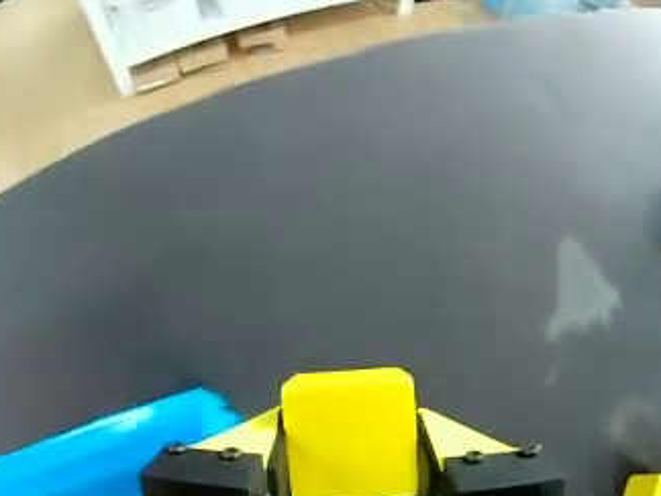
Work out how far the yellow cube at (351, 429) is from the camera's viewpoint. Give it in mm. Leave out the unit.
99
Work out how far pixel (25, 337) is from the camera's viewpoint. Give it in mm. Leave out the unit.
227
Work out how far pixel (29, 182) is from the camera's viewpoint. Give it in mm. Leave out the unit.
283
